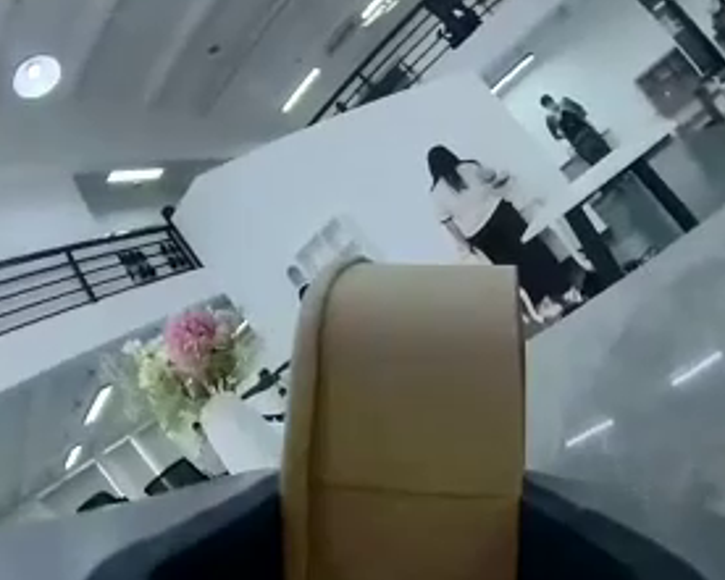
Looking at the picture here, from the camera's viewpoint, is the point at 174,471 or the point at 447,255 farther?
the point at 447,255

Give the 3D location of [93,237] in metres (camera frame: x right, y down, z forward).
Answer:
(-3.246, -0.611, 4.295)

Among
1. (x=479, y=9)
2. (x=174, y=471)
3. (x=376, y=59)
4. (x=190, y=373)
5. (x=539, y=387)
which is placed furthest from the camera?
(x=376, y=59)

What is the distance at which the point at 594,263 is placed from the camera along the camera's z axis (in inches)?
59.07

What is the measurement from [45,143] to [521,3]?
6213 millimetres

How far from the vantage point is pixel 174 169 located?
20.292ft

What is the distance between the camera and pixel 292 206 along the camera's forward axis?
164.87 inches

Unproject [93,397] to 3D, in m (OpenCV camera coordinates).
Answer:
(-3.298, 1.319, 4.316)

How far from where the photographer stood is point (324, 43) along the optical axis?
6.984 meters

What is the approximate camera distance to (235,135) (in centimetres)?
737.5

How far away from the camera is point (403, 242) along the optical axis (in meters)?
3.806

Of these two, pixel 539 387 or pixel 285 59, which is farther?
pixel 285 59

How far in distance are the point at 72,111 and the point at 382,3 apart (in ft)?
18.783

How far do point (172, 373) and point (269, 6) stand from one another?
7086 millimetres

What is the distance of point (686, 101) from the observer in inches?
155.16

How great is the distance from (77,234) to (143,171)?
7.167 ft

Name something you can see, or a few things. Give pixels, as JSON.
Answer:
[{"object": "container", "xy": [403, 457]}]

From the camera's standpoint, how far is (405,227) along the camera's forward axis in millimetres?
3755
